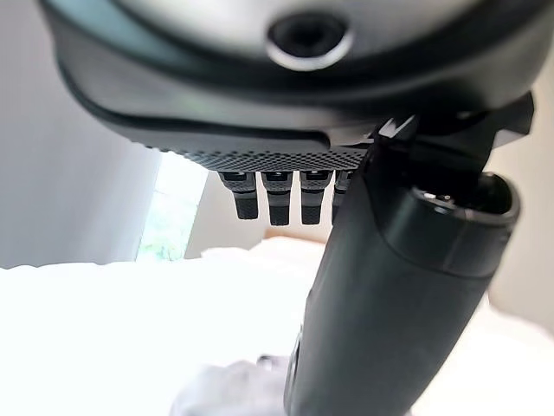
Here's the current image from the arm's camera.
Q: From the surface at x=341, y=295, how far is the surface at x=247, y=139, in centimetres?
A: roughly 5.3 centimetres
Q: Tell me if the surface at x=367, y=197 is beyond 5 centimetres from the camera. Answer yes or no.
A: yes
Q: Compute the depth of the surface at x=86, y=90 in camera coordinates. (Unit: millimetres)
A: roughly 67 millimetres
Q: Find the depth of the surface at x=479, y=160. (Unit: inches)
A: roughly 2.6 inches
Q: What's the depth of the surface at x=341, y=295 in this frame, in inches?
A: roughly 3.1 inches
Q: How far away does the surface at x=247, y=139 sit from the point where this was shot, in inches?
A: roughly 2.9 inches
